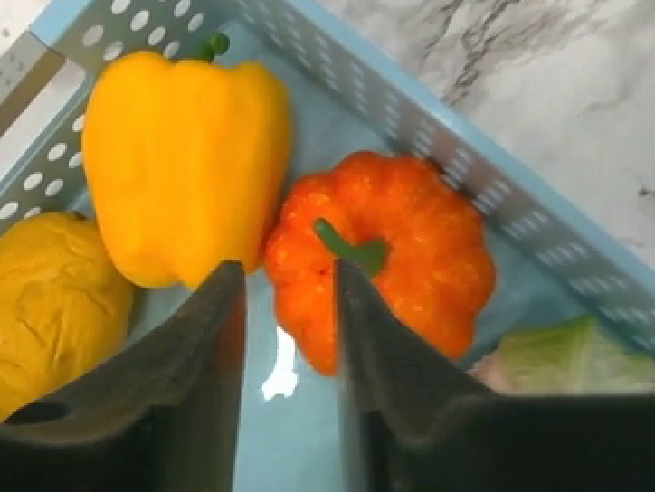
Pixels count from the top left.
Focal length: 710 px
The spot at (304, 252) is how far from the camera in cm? 24.1 cm
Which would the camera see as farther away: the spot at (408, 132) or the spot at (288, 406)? the spot at (288, 406)
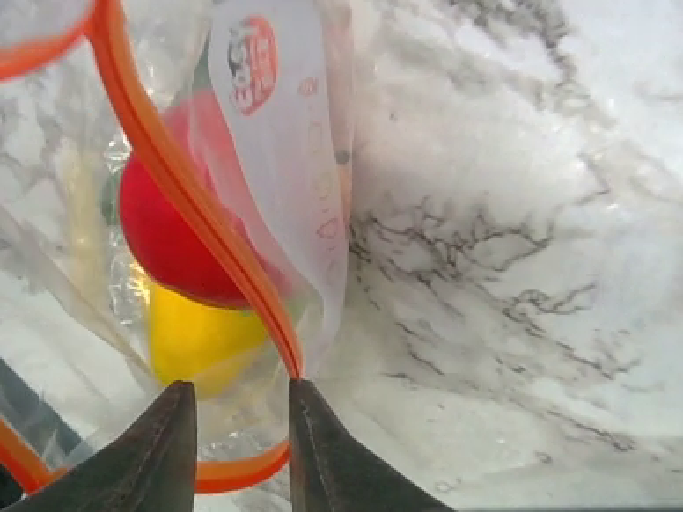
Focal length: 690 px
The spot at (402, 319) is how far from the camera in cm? 30.4 cm
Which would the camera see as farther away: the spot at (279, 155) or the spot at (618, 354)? the spot at (618, 354)
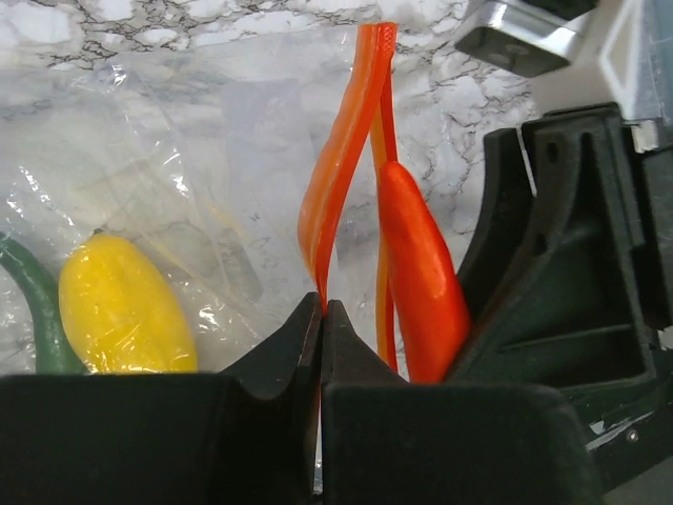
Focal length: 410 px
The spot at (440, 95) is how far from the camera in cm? 33.6 cm
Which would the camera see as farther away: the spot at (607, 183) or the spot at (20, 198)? the spot at (20, 198)
